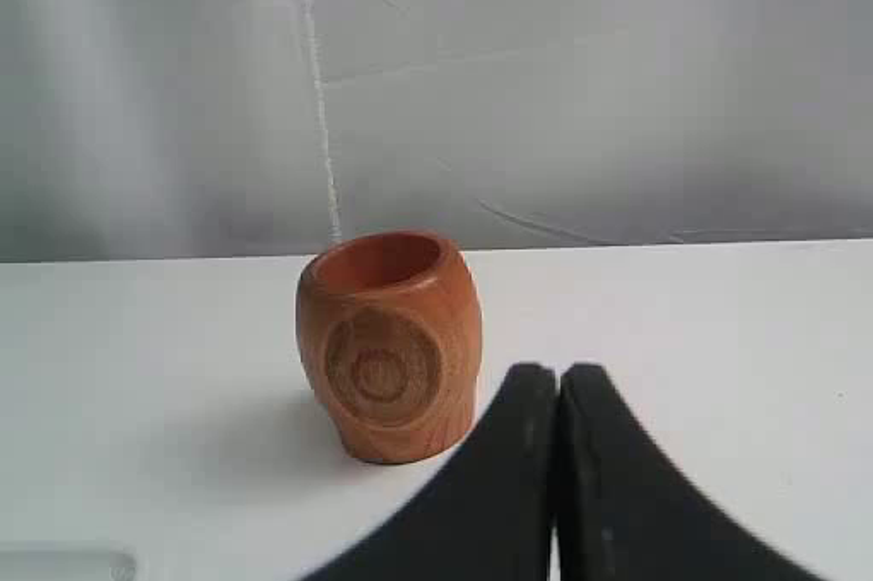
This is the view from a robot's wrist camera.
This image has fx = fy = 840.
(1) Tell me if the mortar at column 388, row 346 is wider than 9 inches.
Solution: Nope
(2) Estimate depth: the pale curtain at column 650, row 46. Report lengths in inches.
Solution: Estimated at 30.6 inches.
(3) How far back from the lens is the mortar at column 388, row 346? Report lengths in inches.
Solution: I'd estimate 17.7 inches.
